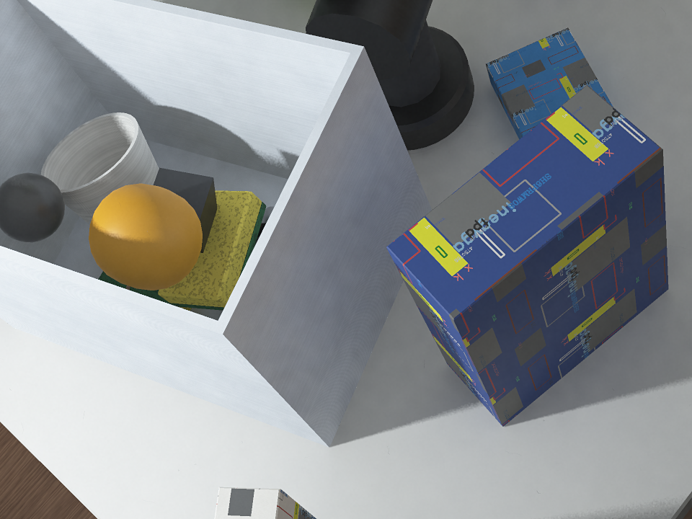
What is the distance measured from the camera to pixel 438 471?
0.803 meters

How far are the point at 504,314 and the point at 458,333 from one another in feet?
0.115

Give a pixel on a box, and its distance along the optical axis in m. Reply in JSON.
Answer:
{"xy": [540, 79], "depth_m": 0.886}

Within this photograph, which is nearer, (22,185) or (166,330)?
(166,330)

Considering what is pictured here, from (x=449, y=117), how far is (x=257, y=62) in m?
0.192

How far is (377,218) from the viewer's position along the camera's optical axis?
2.610 feet

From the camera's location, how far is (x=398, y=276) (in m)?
0.862

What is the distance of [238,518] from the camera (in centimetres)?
63.0

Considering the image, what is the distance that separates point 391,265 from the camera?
843 mm

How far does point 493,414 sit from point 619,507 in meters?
0.105

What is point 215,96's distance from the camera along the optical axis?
2.792 ft

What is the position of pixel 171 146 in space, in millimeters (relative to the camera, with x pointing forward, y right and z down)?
(985, -150, -97)

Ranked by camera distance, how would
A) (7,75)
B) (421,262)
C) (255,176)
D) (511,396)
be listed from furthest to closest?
(255,176)
(7,75)
(511,396)
(421,262)

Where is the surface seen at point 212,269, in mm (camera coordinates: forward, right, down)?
(839, -98, 8)

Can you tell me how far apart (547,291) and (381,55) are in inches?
9.04

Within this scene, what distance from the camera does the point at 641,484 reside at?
2.503 ft

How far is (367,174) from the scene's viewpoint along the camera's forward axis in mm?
760

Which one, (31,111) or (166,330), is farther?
(31,111)
